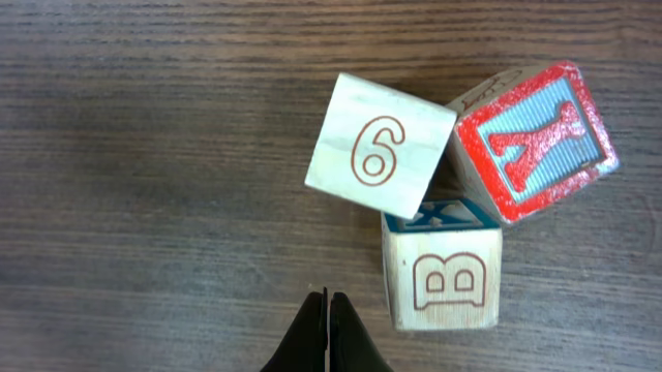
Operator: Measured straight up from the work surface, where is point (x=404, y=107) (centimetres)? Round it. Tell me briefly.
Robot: Its height is 3 centimeters.
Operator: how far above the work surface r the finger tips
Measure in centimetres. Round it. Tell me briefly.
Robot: I'd estimate 3 centimeters.
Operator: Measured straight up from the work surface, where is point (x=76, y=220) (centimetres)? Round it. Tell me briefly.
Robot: It's 0 centimeters up.
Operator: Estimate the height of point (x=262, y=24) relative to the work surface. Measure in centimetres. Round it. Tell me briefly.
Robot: Its height is 0 centimeters.
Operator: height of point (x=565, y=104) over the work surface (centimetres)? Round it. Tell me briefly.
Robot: It's 3 centimeters up.
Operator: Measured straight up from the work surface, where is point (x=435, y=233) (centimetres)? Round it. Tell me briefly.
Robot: It's 3 centimeters up.
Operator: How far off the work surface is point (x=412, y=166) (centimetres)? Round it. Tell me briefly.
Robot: Its height is 3 centimeters.
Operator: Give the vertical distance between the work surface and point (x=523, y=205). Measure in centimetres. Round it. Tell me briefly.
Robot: It's 3 centimeters up.
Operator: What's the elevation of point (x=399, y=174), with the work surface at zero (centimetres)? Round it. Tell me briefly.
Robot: It's 3 centimeters up.
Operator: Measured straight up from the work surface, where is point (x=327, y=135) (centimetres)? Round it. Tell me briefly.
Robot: Its height is 3 centimeters.
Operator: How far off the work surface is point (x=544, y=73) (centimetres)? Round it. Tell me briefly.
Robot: It's 3 centimeters up.
